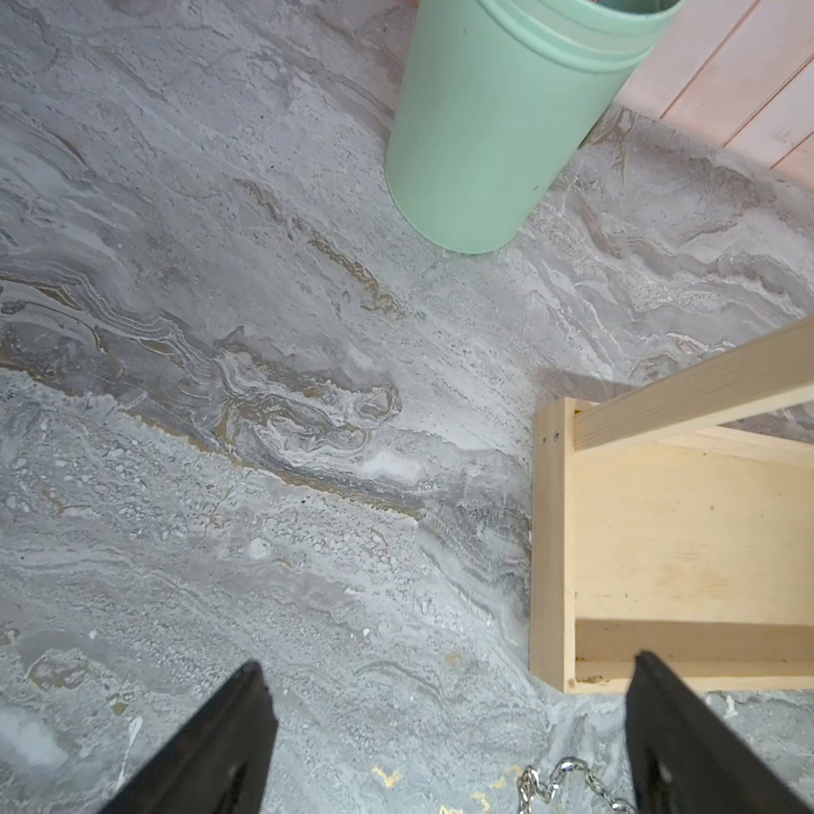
The mint-green pen cup: left or right of the hand? right
